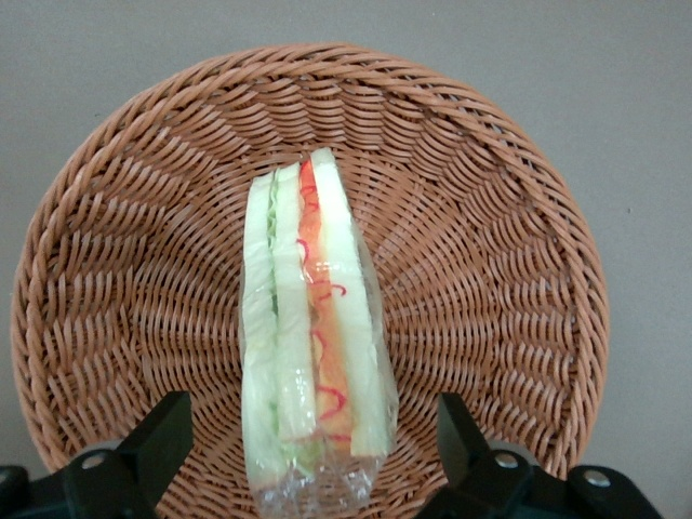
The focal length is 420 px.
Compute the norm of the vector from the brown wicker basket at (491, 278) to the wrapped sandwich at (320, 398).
Somewhere around 14.7 centimetres.
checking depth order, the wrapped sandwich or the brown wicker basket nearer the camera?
The wrapped sandwich is closer.
